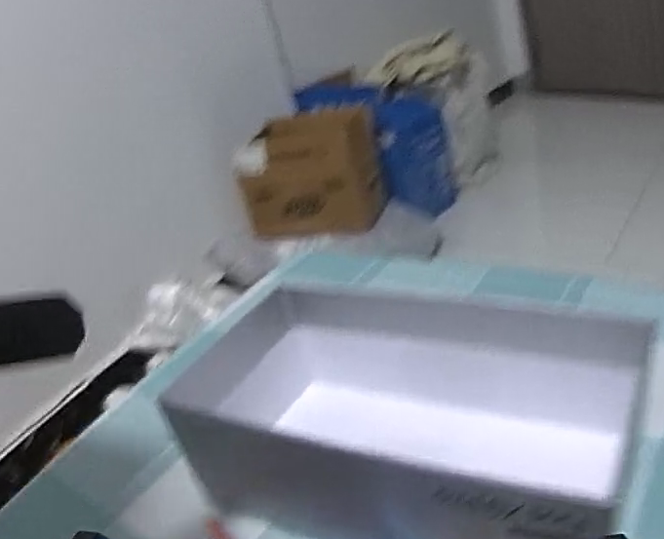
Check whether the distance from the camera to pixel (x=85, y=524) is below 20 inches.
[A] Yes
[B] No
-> [A]
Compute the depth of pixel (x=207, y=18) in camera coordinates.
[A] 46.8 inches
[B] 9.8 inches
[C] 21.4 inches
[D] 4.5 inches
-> [A]
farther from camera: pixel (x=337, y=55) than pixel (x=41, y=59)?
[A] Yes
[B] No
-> [A]
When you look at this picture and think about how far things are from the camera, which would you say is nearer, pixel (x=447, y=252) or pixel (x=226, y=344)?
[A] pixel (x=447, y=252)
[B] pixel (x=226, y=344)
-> [B]
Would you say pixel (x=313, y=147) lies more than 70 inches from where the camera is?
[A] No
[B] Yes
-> [A]
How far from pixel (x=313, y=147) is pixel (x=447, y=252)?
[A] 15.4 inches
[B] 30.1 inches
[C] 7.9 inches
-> [A]
